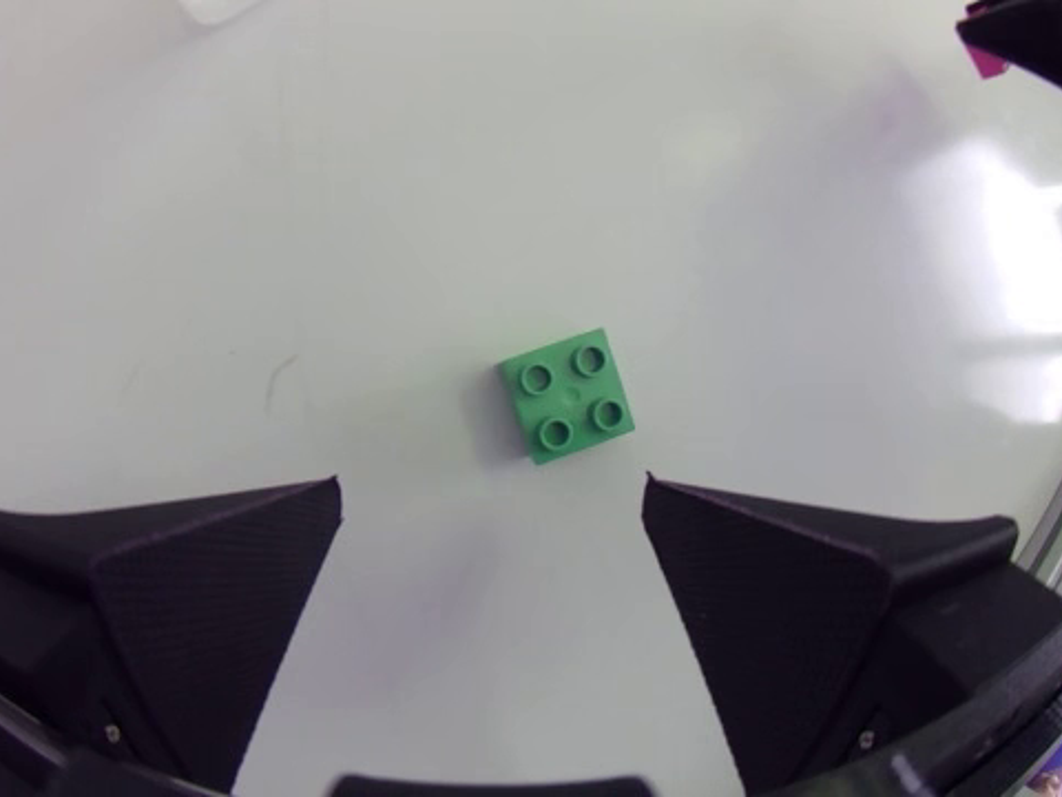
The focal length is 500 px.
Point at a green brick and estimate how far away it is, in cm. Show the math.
Location: (563, 377)
Edge pixels: (551, 346), (584, 447)
Size in pixels = sqrt((584 - 551)^2 + (447 - 346)^2) = 106 px
Actual size ≈ 3.0 cm
Depth = focal length * actual size / size in pixels = 500 * 3.0 / 106 = 14.2 cm
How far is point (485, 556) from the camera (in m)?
0.157
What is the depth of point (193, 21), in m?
0.157
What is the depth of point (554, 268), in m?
0.160
